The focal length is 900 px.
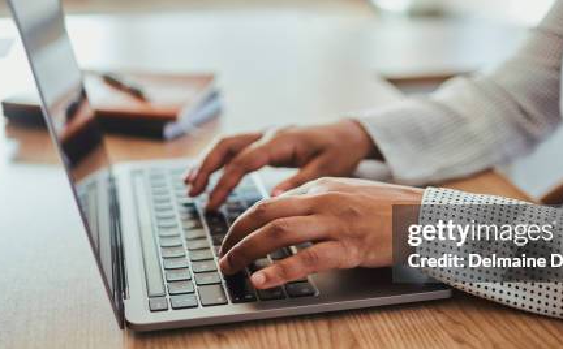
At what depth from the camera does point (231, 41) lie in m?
1.83

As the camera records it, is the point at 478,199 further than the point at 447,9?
No

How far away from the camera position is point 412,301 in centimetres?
76

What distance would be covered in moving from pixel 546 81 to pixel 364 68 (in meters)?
0.48

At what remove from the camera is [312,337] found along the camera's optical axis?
0.71m

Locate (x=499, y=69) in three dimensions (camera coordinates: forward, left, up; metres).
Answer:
(1.23, -0.30, 0.15)

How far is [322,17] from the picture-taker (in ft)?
6.98

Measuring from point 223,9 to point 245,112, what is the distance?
3.76 meters

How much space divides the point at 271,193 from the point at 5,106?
16.9 inches

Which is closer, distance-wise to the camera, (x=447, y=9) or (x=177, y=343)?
(x=177, y=343)

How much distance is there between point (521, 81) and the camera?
47.7 inches

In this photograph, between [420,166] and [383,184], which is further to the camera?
[420,166]

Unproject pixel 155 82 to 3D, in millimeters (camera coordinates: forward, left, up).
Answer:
(1425, 198, 145)

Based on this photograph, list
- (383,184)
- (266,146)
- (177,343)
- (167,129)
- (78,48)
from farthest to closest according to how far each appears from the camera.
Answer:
(78,48), (167,129), (266,146), (383,184), (177,343)

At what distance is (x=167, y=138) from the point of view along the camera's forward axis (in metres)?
1.26

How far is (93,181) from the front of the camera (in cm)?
93

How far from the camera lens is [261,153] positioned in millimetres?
1022

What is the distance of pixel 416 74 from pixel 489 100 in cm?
39

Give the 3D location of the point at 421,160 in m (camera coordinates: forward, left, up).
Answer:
(1.10, -0.17, 0.02)

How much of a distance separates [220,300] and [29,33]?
10.3 inches

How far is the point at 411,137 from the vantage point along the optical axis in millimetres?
1128

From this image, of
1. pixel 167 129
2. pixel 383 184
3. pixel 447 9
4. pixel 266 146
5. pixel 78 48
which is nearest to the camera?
pixel 383 184

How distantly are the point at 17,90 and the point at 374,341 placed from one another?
65 centimetres
